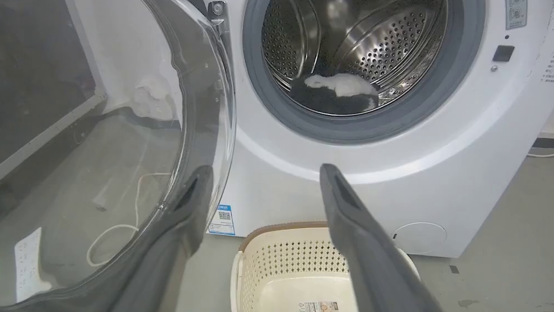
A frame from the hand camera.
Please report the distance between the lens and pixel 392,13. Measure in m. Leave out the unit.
0.584
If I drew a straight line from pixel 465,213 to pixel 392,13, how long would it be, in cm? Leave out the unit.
44.3
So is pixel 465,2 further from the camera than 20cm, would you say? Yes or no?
Yes.
